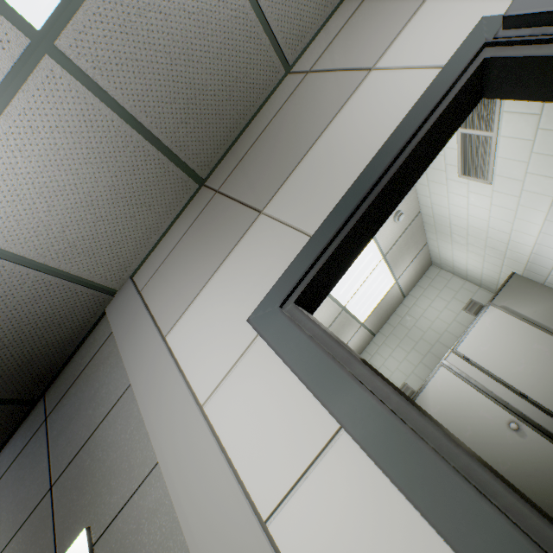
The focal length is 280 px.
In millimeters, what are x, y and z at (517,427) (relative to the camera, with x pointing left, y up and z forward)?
(-2818, -1766, 3238)

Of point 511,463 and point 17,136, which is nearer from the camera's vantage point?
point 17,136

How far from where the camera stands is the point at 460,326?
16.7ft

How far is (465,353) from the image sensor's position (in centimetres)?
392

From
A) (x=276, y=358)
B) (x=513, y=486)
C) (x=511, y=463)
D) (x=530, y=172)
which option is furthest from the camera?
(x=511, y=463)

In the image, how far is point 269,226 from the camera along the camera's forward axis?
1.47 metres

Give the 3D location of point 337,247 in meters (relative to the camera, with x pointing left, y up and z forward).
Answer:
(-0.27, 0.13, 1.20)

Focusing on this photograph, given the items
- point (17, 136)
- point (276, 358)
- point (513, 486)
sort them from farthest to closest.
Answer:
point (17, 136) → point (276, 358) → point (513, 486)

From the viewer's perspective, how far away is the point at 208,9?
1.52 m

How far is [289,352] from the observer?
110 centimetres

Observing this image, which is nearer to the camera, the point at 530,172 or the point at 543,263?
the point at 530,172

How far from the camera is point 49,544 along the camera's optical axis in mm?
1421

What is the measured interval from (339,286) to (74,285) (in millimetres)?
3012

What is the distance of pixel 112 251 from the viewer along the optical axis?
1.83m

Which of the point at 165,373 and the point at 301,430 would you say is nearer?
the point at 301,430

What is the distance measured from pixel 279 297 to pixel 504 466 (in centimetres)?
400

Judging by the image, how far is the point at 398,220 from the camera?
383cm

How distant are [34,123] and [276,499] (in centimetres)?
193

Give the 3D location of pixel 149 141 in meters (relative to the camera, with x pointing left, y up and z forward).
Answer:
(0.77, 0.81, 1.66)

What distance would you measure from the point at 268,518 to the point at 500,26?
2095 mm

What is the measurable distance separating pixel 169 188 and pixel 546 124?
2.76 metres

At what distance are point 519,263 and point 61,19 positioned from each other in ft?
16.4

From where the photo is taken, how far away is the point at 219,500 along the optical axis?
1.01m
